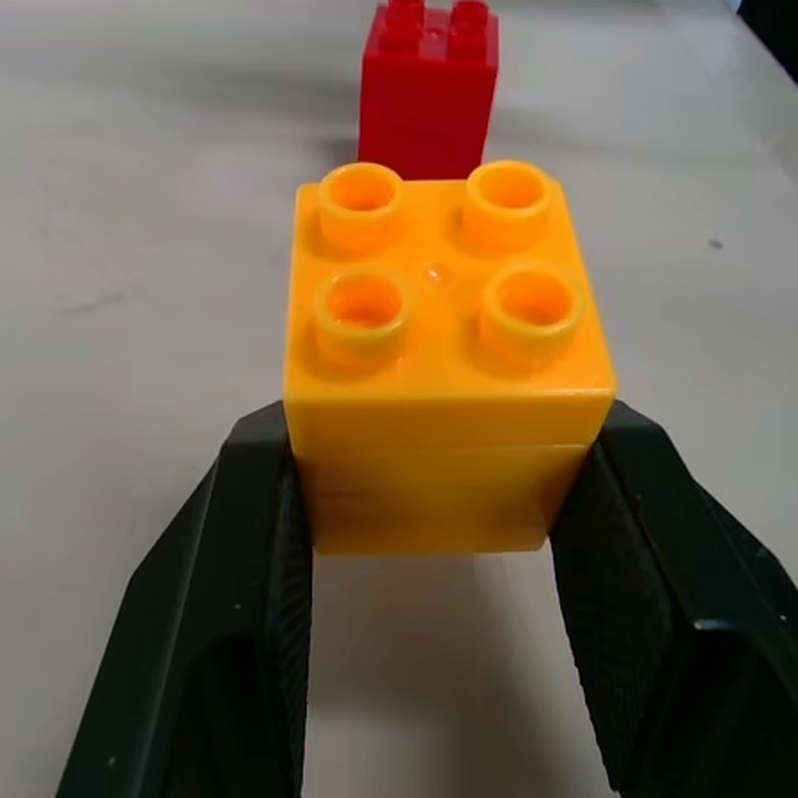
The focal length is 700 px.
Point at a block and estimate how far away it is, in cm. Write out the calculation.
Pixel: (428, 78)
Edges: (362, 82), (493, 92)
Apparent span = √((493 − 362)² + (92 − 82)²) = 131 px
Actual span ≈ 3.0 cm
Distance from the camera = focal length × actual span / apparent span = 700 × 3.0 / 131 = 16.0 cm
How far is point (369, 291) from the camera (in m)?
0.076
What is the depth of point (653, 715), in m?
0.063
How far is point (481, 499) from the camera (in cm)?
8.3
